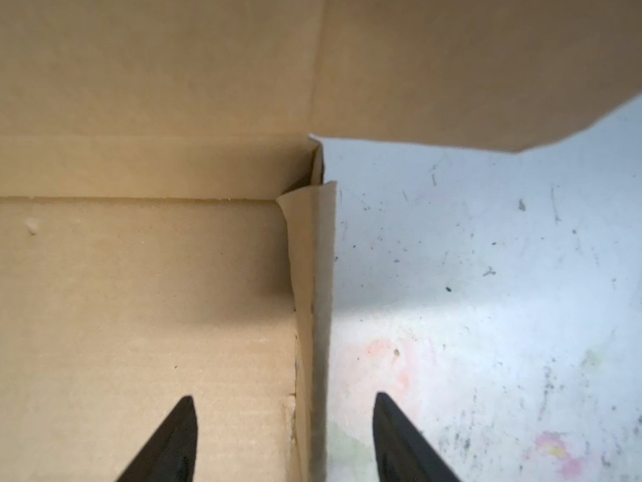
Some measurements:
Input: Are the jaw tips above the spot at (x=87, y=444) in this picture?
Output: Yes.
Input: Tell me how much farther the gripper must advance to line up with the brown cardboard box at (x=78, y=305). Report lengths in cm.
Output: ~5.2 cm.
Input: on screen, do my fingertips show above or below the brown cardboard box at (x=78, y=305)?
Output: Below.
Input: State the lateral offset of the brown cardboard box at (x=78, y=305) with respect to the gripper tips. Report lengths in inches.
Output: 3.7 in to the left.
